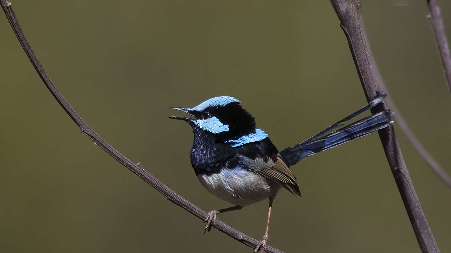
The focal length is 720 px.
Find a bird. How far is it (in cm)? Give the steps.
Pixel: (254, 153)
Opposite edges: (192, 165), (392, 121)
Size in the image = √((392 - 192)² + (165 - 121)²) = 205 px
Real size ≈ 9.5 cm
Distance from the camera = focal length · real size / size in the image = 720 · 9.5 / 205 = 33.4 cm
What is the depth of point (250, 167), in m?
0.336
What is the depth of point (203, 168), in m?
0.334
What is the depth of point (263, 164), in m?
0.341
